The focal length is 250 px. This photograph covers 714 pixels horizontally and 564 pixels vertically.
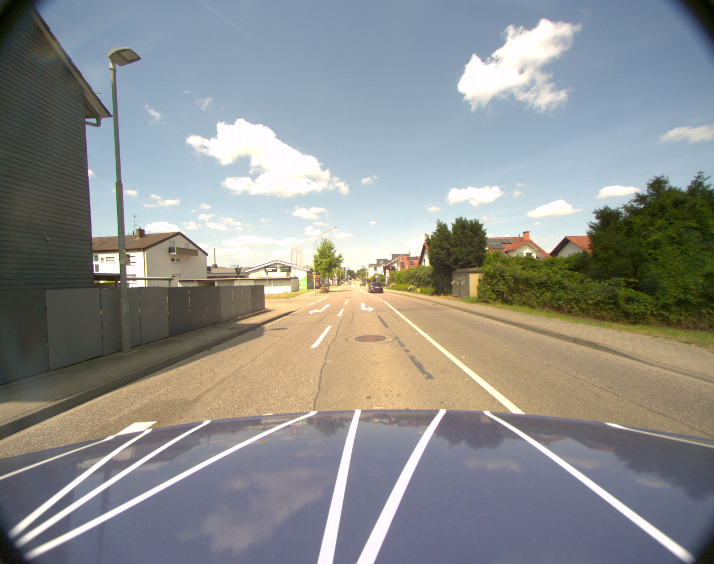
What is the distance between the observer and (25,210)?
20.7 feet

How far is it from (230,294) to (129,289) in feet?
72.9

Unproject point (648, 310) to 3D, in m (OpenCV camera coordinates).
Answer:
(14.27, 1.28, 12.36)

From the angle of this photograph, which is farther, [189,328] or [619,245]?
[619,245]

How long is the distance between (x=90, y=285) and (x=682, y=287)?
936 inches

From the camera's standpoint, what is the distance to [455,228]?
19326 millimetres

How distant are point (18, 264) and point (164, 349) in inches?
158

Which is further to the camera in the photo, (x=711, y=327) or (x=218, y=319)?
(x=711, y=327)

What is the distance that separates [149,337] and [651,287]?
68.0 ft

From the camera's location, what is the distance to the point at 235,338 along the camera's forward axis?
7.91m

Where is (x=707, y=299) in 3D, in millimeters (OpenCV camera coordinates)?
(16283, 678, 11700)

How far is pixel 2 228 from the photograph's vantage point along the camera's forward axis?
5913mm

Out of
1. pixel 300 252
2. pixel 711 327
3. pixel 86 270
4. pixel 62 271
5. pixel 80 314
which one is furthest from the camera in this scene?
pixel 300 252

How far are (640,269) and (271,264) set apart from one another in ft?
167

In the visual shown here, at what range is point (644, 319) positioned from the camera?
12409 millimetres

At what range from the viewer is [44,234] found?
668 centimetres

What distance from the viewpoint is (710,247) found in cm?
1215

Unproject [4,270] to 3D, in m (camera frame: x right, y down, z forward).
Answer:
(-8.36, -0.33, 5.92)

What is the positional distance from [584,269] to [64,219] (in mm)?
24091

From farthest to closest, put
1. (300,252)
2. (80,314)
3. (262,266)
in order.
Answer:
1. (262,266)
2. (300,252)
3. (80,314)

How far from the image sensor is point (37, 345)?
4.22 meters

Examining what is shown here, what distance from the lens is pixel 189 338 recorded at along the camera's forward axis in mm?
7754

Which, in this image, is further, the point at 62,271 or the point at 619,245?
the point at 619,245
